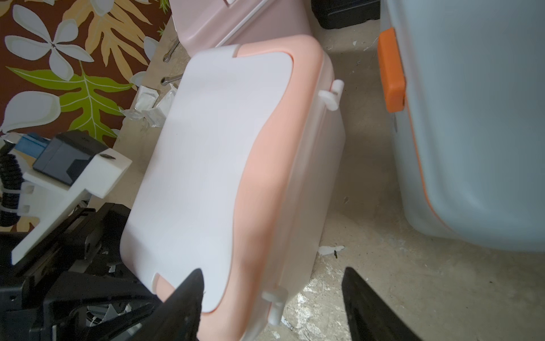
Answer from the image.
Measured sideways from the fingers, the position of the lid at (472,46) is 94mm right.
The side of the gripper that the orange handle is on is the right.
Ignoring sideways offset, the lid at (472,46) is ahead of the fingertips along the tool axis by 43mm.
Only counting the approach direction, the orange handle is forward of the fingertip plane by 70mm.
To line the gripper up with the lid at (472,46) in its own frame, it must move 96mm up.
In my own camera frame, to point at the orange handle I have to go up.
